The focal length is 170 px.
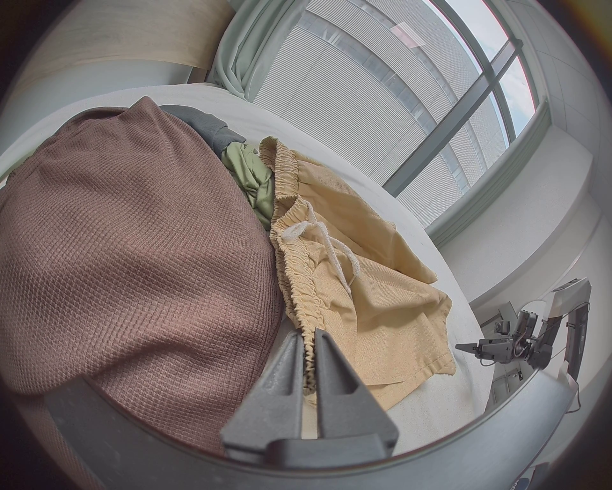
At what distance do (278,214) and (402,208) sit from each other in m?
1.278

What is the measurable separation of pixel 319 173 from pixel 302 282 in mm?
146

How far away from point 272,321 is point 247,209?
103 mm

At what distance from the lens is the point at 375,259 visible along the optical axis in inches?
9.27

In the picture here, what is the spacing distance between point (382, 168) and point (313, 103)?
73.6 cm

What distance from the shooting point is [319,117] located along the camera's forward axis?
2.851ft

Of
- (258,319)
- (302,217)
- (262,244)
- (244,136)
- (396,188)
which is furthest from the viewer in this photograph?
(396,188)

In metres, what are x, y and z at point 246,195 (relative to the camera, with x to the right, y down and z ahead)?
(-0.066, -0.056, 0.176)

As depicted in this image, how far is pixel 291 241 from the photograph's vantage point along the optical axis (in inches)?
5.26

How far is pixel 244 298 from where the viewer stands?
0.092 metres

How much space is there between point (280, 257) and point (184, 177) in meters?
0.101

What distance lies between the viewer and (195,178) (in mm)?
115

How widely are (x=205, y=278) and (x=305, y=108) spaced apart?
3.704ft

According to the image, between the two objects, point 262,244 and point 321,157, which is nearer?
point 262,244

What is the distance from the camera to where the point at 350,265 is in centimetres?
16.4

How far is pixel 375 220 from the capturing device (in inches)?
8.34

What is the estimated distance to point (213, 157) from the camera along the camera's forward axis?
14.8cm

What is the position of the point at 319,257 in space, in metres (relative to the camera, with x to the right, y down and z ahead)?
(0.012, 0.011, 0.142)

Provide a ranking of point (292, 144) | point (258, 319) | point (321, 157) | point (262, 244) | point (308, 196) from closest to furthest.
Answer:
point (258, 319)
point (262, 244)
point (308, 196)
point (292, 144)
point (321, 157)

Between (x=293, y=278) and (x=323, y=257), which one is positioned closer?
(x=293, y=278)

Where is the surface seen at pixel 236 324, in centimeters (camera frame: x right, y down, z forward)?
(-3.8, 4.3, 8.1)

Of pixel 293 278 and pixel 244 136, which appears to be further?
pixel 244 136

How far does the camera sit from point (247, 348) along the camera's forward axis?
3.16 inches
